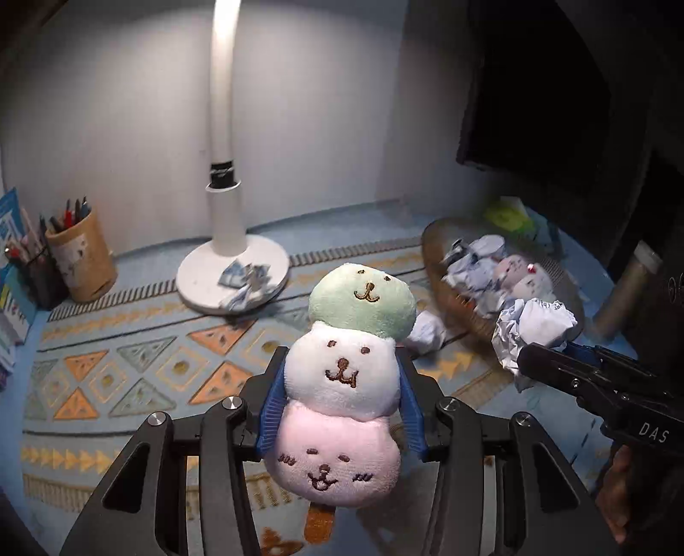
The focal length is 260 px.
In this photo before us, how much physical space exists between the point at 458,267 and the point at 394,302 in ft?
0.811

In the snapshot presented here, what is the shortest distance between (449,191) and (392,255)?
264 mm

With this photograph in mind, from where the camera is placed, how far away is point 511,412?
215 millimetres

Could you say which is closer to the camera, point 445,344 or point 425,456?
point 425,456

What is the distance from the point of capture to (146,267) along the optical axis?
0.331 meters

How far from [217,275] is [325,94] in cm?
30.4

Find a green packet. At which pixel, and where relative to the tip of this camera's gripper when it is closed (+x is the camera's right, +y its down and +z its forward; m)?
(509, 218), offset (0.410, -0.196, 0.391)

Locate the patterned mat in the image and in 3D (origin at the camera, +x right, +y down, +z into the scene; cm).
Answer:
(128, 368), at (-22.9, 9.0, 20.8)

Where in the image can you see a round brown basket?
(445, 274)

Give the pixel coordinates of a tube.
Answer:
[624,291]

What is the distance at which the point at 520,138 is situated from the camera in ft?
1.195

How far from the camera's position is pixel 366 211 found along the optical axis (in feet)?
1.578

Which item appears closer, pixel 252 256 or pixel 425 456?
pixel 425 456

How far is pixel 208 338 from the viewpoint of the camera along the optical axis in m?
0.259

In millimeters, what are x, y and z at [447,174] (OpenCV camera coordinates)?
(237, -241, 501)

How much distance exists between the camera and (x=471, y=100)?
11.86 inches

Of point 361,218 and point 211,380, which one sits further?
point 361,218

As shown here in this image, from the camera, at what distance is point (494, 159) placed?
38.1 centimetres

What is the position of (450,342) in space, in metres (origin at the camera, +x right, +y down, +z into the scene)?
(0.133, 0.068, 0.290)

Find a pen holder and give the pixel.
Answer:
[81,261]

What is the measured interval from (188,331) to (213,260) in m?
0.114

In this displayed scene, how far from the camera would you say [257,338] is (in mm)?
269

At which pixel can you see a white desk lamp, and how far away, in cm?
(226, 221), 31.2 cm
